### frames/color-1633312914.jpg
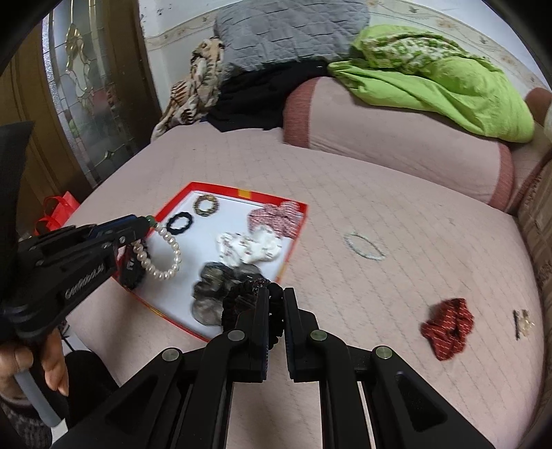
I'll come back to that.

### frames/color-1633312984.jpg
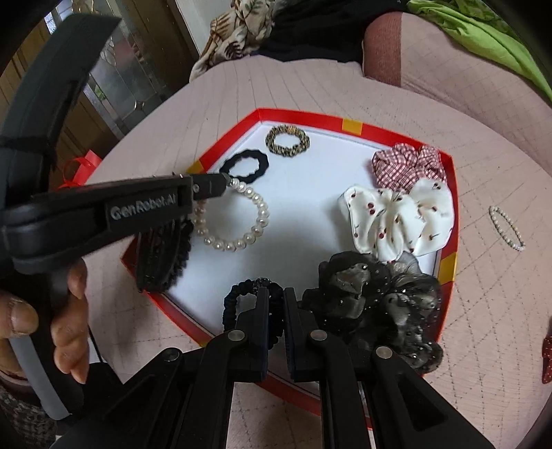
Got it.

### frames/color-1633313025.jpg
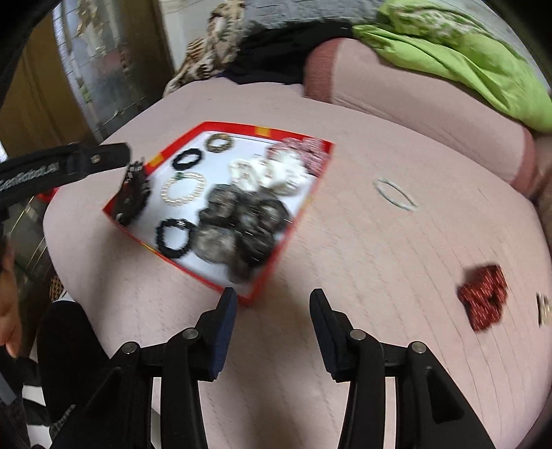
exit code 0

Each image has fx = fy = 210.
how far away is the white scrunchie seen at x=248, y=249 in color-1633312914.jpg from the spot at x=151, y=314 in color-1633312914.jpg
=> 0.179 m
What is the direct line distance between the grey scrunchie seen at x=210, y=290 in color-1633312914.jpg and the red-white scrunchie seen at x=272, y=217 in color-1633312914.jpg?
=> 0.153 m
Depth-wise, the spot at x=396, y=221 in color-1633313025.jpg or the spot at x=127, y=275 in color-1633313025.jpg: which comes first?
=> the spot at x=127, y=275 in color-1633313025.jpg
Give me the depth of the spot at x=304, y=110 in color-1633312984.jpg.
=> 0.289 m
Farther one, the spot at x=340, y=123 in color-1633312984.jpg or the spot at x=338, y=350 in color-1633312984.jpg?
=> the spot at x=340, y=123 in color-1633312984.jpg
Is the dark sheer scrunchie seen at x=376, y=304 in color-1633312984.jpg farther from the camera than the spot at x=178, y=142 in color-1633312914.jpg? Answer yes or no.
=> no
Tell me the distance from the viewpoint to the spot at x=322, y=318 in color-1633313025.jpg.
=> 0.088 m
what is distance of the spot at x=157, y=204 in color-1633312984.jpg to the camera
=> 0.070 m
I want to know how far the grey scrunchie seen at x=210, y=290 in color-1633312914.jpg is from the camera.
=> 0.245 m
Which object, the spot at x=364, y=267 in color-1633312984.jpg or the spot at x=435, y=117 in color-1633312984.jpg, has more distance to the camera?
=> the spot at x=435, y=117 in color-1633312984.jpg
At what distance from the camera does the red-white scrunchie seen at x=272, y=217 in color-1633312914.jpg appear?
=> 0.338 m
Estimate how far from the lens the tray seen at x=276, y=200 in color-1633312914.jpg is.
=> 0.377 m
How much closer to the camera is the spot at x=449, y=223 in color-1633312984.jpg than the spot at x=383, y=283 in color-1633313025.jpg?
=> 0.106 m
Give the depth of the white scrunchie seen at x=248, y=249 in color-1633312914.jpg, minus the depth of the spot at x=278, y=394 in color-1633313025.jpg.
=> 0.113 m
